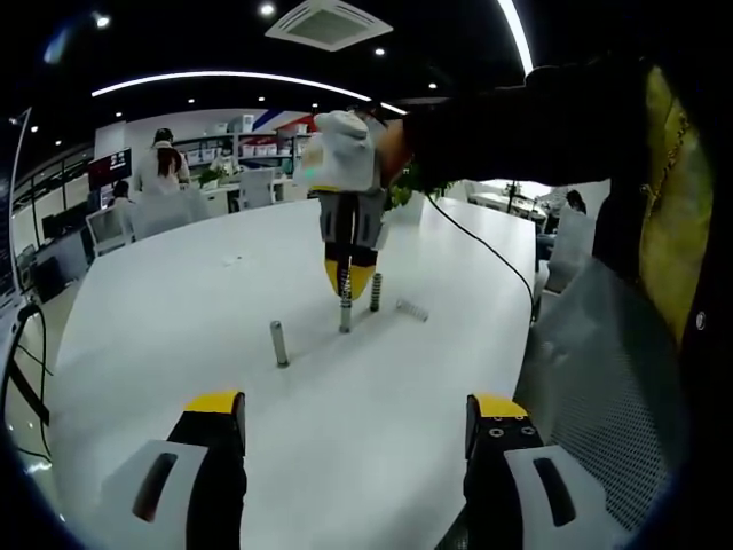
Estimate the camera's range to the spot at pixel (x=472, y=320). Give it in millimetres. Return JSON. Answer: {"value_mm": 354}
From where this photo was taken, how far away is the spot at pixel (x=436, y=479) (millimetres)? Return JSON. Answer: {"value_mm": 146}
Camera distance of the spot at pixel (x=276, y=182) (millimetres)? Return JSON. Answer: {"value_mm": 2958}
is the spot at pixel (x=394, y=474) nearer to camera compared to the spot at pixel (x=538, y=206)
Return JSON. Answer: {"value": true}
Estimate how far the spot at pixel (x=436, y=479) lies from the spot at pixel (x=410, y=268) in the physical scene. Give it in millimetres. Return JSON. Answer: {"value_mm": 422}
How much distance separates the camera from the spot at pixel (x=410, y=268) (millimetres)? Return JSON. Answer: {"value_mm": 516}
